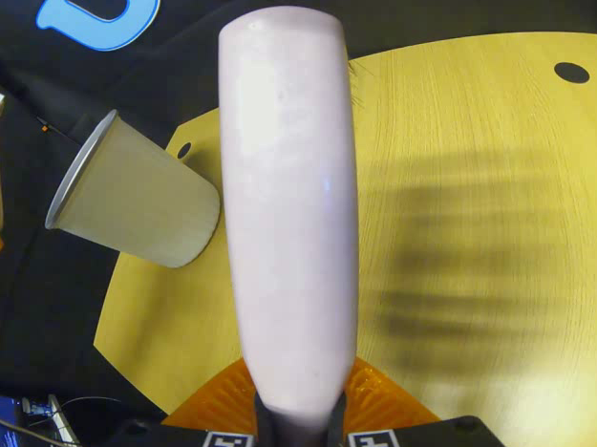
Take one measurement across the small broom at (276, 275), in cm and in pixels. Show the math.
Real size ≈ 3.6 cm
Edges: (232, 278), (357, 270)
Size in pixels = √((357 − 232)² + (278 − 270)²) = 125 px
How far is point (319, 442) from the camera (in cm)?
8.5
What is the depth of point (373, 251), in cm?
29.8
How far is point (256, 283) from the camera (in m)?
0.08
